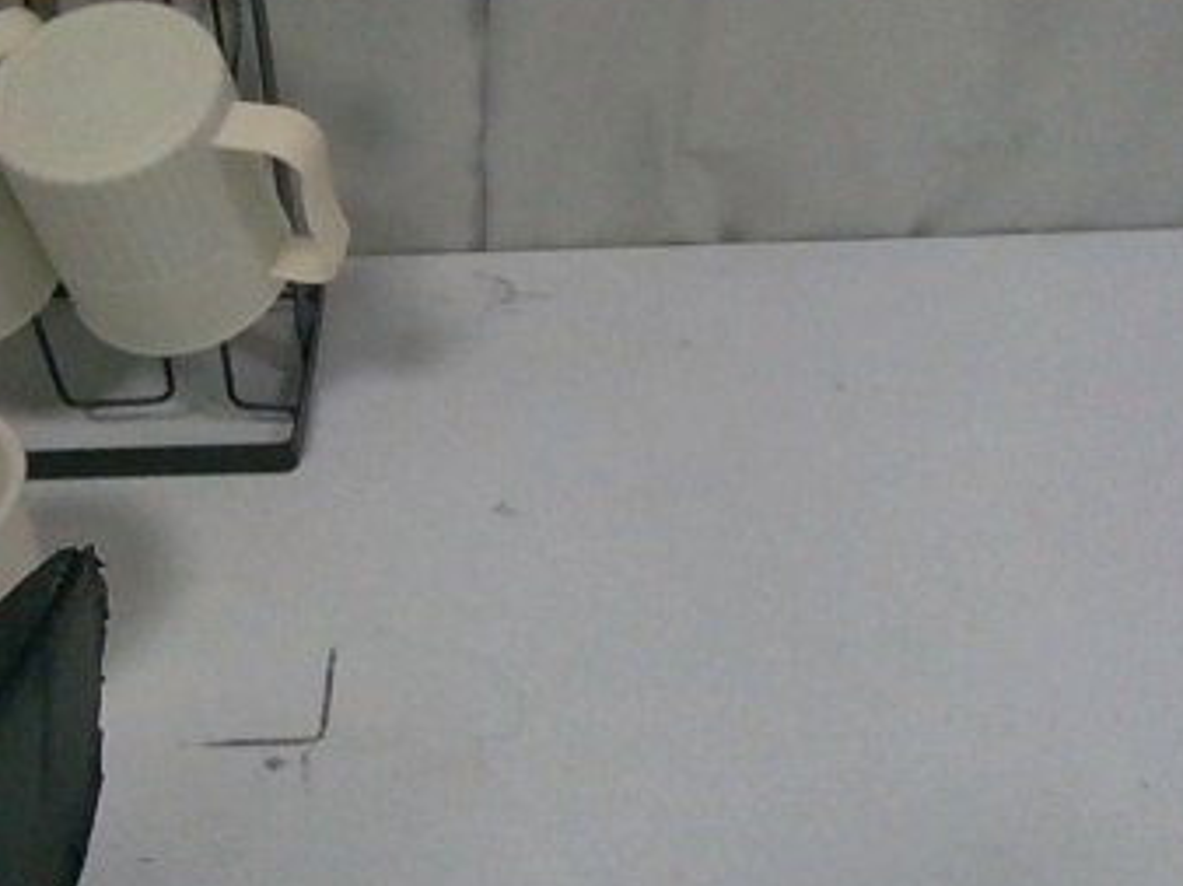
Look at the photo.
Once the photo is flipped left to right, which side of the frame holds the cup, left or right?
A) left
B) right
B
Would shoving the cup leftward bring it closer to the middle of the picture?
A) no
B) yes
A
